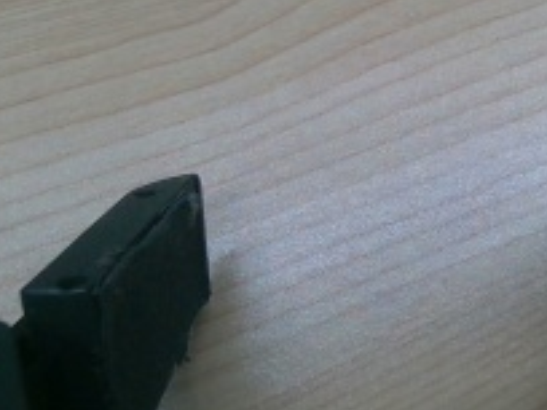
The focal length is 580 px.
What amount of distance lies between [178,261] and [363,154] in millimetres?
52

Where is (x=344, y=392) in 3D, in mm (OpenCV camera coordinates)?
(13, 33, 104)

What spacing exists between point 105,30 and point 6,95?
0.026 meters

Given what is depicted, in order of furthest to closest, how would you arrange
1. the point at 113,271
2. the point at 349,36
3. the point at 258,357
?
1. the point at 349,36
2. the point at 258,357
3. the point at 113,271

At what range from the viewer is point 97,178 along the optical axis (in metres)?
0.127

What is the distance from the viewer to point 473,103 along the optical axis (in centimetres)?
12.4

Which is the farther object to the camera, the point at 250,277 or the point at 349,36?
the point at 349,36

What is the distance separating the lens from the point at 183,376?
109 mm

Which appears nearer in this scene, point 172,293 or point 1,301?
point 172,293

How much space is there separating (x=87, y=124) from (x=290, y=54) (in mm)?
47

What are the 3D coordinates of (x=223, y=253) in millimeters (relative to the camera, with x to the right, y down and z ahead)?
(-9, 9, 117)

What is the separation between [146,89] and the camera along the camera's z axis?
0.135 m

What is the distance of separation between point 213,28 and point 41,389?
0.309 ft

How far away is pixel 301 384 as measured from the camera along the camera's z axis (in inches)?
4.15

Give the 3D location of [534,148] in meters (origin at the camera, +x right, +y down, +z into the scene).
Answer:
(0.056, -0.012, 0.118)

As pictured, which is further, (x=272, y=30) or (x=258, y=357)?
(x=272, y=30)

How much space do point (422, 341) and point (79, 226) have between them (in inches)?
2.80

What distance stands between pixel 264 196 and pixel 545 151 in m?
0.060

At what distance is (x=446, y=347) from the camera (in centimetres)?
10.4

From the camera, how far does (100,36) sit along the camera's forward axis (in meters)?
0.142

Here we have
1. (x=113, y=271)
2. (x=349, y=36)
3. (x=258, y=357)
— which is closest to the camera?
(x=113, y=271)

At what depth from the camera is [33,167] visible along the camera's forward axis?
0.426 ft

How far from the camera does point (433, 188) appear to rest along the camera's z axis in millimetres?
117
